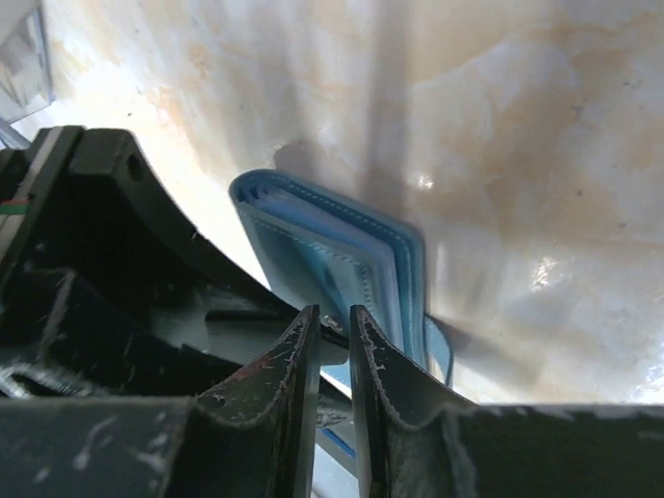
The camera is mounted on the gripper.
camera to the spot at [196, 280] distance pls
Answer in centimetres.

14.5 centimeters

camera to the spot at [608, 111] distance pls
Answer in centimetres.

7.9 centimeters

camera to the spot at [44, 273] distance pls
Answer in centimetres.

9.4 centimeters

